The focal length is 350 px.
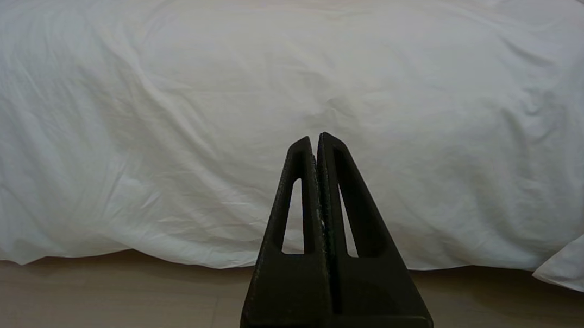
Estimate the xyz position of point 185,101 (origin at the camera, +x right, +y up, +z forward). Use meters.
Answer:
(-0.160, 0.094, 0.533)

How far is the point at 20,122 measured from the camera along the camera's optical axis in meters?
0.57

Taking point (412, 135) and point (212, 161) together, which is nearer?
point (412, 135)

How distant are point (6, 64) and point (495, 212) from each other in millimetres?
810

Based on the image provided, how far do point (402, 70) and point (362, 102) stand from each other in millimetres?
75

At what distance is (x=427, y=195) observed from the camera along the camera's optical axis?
0.55m

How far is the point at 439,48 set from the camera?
52.2 cm

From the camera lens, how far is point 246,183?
1.851 ft

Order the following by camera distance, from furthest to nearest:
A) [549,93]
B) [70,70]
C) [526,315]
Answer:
[526,315] → [70,70] → [549,93]

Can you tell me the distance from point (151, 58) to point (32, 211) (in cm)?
37.2

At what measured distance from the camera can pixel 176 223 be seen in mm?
629

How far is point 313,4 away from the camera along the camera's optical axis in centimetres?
59.7

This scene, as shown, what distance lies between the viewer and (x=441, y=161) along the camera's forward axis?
1.725 feet

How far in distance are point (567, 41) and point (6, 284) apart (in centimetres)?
121.4

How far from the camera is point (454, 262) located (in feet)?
2.07

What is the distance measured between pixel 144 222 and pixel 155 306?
0.907 ft

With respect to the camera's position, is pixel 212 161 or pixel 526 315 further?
pixel 526 315

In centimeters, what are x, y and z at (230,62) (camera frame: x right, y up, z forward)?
(-9.2, 15.2, 52.9)

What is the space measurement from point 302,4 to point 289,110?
0.665 ft

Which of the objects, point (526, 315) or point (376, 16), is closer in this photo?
point (376, 16)

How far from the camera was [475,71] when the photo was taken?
0.51 meters

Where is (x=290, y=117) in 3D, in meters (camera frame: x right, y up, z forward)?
(-0.002, 0.069, 0.525)

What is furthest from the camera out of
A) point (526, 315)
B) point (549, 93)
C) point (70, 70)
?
point (526, 315)
